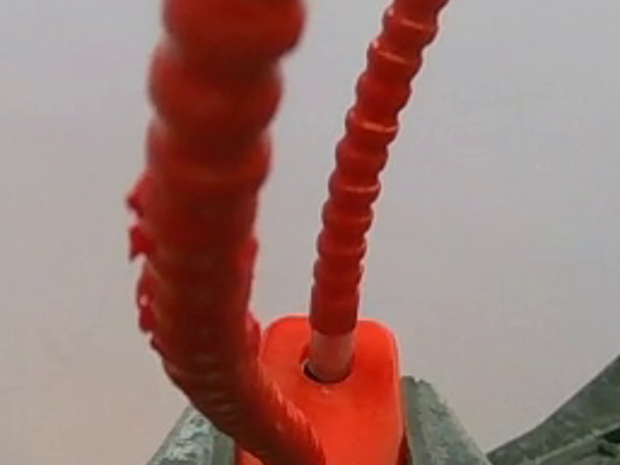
Operator: What's the camera-distance offset of pixel <75, 442> beyond pixel <324, 78>?
[1] 241 millimeters
[2] 155 millimeters
Robot: [2]
Operator: Figure out whether pixel <536, 444> or pixel <488, 285> is nearer the camera.
[1] pixel <536, 444>
[2] pixel <488, 285>
Robot: [1]
Operator: Give the depth of pixel <498, 39> relative to the camera.
[1] 234 millimeters
[2] 1419 millimeters
[3] 427 millimeters
[4] 778 millimeters
Robot: [4]
Operator: Judge whether pixel <153, 403> lies more than 600 millimeters away from the camera.
[1] No
[2] Yes
Robot: [2]
Operator: How far away does pixel <616, 254> sit from the point where this was shot?
[1] 774 millimeters
[2] 281 millimeters
[3] 467 millimeters
Robot: [1]
